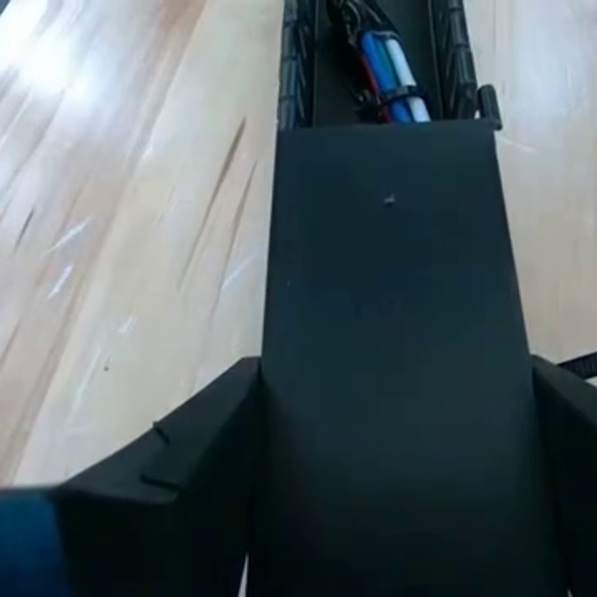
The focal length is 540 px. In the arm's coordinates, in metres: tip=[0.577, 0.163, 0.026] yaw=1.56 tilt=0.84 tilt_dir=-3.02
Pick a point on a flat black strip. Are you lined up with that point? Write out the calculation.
Flat black strip: pixel (385, 332)
Where the gripper would land if lowered straight down: (399, 390)
Gap right in the image ≈ -0.001 m
Gap up in the image ≈ 0.007 m
Image right, in the arm's axes = (cos(yaw), sin(yaw)) = (cos(1.56), sin(1.56)) = (0.011, 1.000)
Image up, in the arm's axes = (-sin(yaw), cos(yaw)) = (-1.000, 0.011)
Move = gap right × image right + gap up × image up = -0.001 × (0.011, 1.000) + 0.007 × (-1.000, 0.011) = (-0.007, -0.001) m
Target = tip + move = (0.577, 0.163) + (-0.007, -0.001) = (0.570, 0.162) m
Length of the move = √((-0.007)² + (-0.001)²) = 0.007 m
Lined up (within 0.02 m)? 0.007 < 0.02, so yes
